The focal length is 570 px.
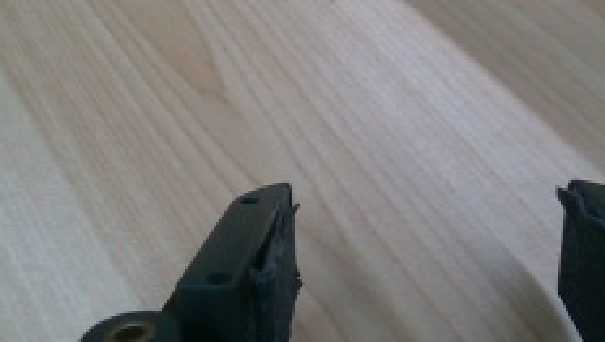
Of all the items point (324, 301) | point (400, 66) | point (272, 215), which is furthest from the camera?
point (400, 66)

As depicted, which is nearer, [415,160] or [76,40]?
[415,160]

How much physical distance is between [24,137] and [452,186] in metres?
0.099

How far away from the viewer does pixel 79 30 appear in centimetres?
15.6

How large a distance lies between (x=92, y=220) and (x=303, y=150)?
0.156 feet

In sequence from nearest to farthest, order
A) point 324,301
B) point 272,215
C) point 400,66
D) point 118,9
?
point 272,215
point 324,301
point 400,66
point 118,9

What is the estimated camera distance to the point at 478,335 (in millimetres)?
104

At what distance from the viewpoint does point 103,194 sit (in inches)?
5.15

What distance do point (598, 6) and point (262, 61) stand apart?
0.088 m

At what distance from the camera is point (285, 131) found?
0.132 m

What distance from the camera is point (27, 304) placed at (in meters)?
0.121

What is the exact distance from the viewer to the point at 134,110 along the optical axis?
0.141m

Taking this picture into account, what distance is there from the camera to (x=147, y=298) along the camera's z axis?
11.8cm

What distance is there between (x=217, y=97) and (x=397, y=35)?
47 mm

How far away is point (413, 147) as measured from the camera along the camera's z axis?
0.126 m

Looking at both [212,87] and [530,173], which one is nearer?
[530,173]

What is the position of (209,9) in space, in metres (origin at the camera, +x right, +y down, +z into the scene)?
(-0.023, -0.042, 0.154)

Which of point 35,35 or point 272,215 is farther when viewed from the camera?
point 35,35

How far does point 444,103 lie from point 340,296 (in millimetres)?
52

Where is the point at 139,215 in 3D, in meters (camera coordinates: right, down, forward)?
(-0.034, 0.010, 0.127)

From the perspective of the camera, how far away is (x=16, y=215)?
131 mm

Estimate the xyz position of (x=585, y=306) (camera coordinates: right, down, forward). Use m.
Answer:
(0.043, 0.020, 0.080)
